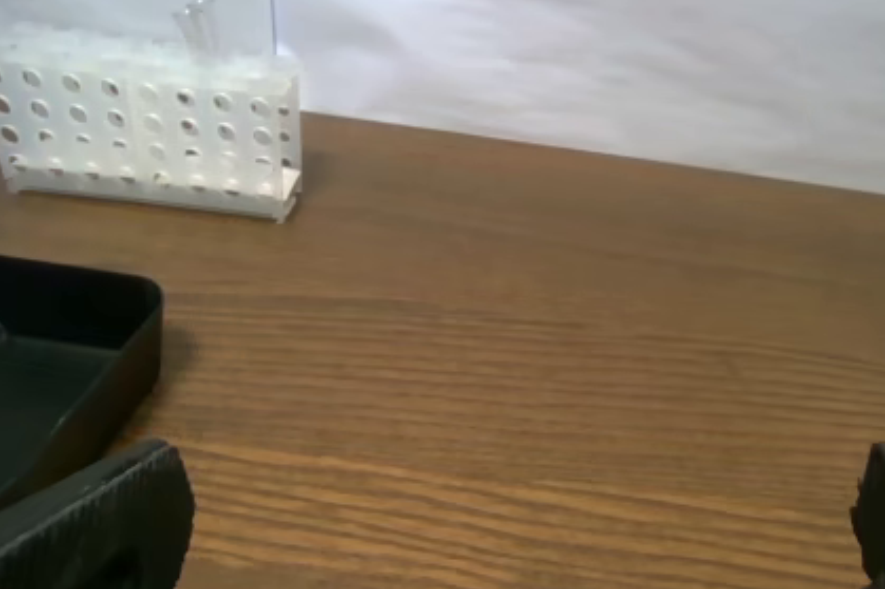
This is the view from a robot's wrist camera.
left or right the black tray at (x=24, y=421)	Left
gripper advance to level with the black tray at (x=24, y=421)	12.8 centimetres
